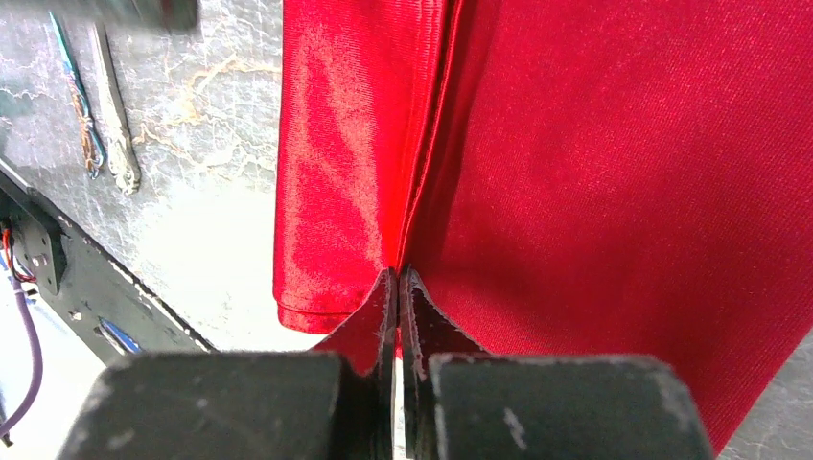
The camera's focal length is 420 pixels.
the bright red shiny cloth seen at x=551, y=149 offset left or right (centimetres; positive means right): 4.2
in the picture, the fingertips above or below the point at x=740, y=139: below
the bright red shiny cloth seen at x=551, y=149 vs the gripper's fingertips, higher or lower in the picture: higher
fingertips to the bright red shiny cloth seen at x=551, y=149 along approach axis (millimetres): 9
